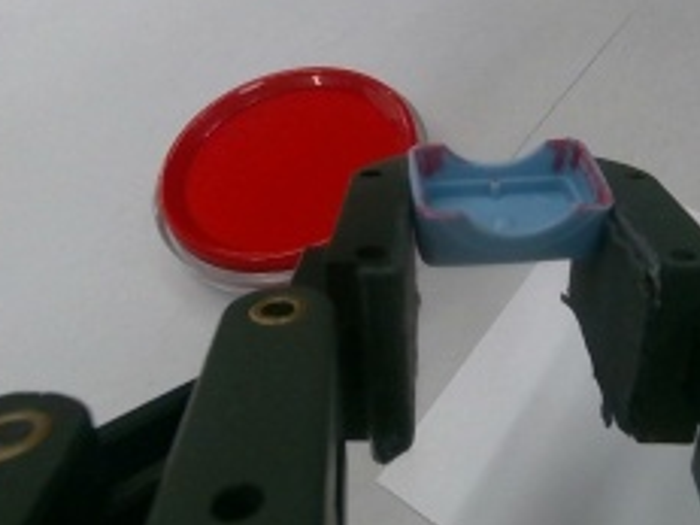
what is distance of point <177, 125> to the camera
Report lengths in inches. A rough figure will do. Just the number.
9
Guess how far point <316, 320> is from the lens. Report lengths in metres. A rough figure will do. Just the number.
0.07
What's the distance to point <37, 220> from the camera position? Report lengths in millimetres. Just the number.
225
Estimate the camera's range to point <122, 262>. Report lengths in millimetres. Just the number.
206
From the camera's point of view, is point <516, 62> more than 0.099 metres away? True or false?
True.
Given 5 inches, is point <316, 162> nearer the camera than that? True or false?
False.
